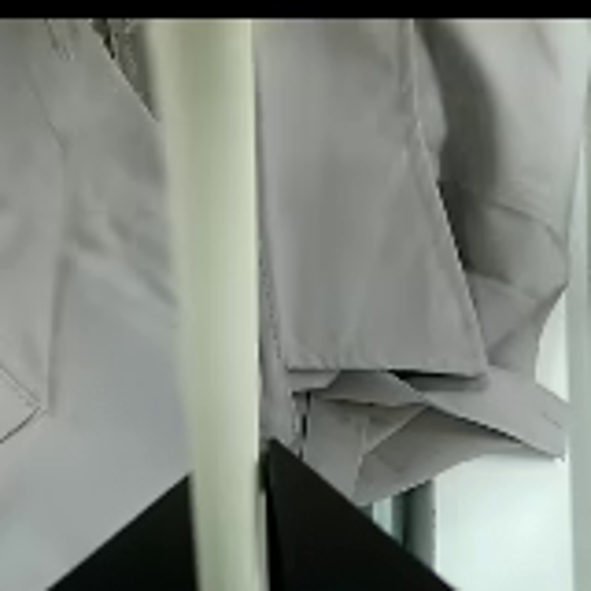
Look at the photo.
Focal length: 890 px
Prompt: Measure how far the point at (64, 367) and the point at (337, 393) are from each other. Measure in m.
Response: About 0.091 metres apart.

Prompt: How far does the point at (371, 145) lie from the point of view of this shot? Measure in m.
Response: Approximately 0.300 metres.

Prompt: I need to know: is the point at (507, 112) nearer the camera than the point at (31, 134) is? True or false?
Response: False.

